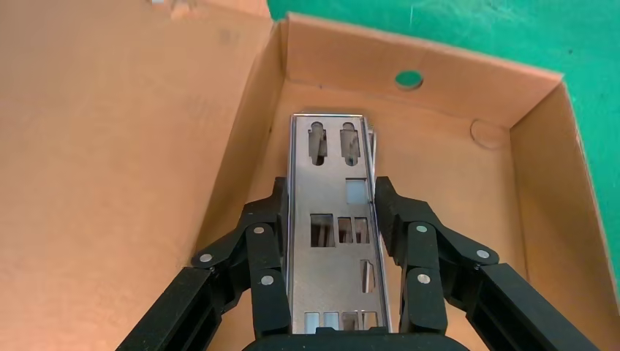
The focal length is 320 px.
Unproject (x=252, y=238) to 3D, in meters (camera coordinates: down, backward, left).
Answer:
(0.021, -0.113, 0.021)

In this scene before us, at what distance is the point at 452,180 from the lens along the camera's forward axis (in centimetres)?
22.2

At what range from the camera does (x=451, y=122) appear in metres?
0.238

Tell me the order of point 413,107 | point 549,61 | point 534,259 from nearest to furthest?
point 534,259, point 413,107, point 549,61

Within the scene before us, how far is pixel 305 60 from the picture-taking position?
0.222 metres

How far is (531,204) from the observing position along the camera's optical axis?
0.208 meters

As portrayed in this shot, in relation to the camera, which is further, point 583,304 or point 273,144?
point 273,144

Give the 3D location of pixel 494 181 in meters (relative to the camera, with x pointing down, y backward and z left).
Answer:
(0.002, -0.224, -0.130)

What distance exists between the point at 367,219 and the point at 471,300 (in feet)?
0.200

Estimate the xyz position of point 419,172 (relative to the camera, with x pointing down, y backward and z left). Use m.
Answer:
(-0.005, -0.222, -0.076)

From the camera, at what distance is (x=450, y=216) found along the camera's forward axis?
0.210m

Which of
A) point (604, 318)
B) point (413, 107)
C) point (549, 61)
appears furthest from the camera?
point (549, 61)

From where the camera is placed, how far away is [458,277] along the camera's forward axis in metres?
0.110

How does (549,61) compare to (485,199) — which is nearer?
(485,199)

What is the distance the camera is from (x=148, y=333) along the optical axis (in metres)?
0.077

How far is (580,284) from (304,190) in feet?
0.496

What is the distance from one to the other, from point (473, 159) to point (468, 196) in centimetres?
3.2

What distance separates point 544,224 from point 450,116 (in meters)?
0.094

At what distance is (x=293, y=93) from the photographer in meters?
0.239

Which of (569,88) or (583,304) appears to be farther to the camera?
(569,88)

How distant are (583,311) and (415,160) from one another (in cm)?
12.2

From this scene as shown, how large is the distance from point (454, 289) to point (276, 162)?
0.449 ft

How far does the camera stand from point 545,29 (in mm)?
305
